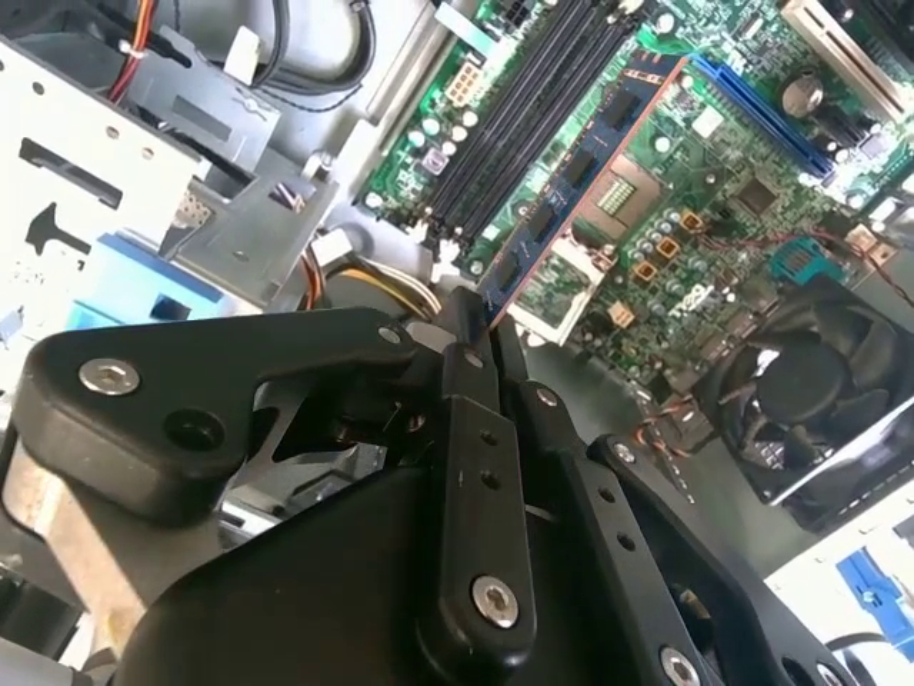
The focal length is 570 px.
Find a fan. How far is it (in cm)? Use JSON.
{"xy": [813, 385], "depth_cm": 26.0}
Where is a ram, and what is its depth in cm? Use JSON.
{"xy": [587, 173], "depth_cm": 13.8}
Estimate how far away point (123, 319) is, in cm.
17.7
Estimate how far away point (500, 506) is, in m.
0.077
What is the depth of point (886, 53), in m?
0.279
